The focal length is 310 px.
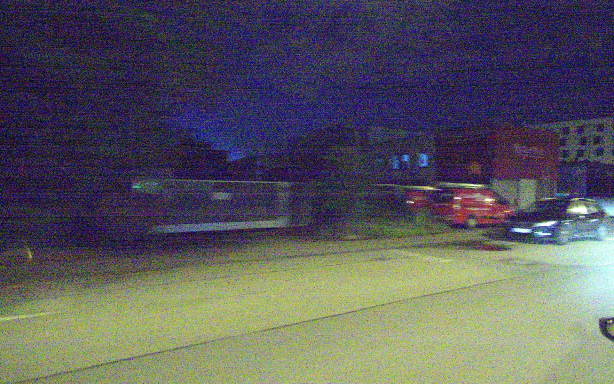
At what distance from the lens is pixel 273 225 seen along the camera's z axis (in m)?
12.8

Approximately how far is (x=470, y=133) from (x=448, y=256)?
72.5ft

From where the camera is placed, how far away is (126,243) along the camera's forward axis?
859cm

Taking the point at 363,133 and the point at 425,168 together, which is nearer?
the point at 425,168

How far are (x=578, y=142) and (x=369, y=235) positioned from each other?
3754 inches

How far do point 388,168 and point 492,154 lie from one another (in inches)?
451

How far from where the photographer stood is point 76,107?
736 centimetres

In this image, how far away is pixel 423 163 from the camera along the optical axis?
101 feet

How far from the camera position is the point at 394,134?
39.9 metres

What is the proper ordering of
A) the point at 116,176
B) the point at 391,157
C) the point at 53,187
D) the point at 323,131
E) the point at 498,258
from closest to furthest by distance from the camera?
the point at 498,258 < the point at 53,187 < the point at 116,176 < the point at 391,157 < the point at 323,131

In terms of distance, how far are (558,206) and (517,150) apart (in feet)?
53.7

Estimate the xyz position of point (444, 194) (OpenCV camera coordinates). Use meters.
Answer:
(6.77, 0.03, 15.76)

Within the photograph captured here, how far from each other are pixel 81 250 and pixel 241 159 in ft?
113

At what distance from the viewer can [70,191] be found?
8212mm

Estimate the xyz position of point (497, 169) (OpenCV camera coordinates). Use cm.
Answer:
(1504, -191, 2513)

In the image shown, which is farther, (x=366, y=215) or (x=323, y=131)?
(x=323, y=131)

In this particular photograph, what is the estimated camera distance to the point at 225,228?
1249 centimetres

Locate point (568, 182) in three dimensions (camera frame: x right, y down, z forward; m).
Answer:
(27.39, -1.16, 33.34)

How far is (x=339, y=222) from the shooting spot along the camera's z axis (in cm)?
1168

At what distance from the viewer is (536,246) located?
363 inches

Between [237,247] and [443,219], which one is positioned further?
[443,219]

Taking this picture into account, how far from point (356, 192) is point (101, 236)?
8.24 metres

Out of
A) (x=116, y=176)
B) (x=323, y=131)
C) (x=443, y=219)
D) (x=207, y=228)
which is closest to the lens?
(x=116, y=176)
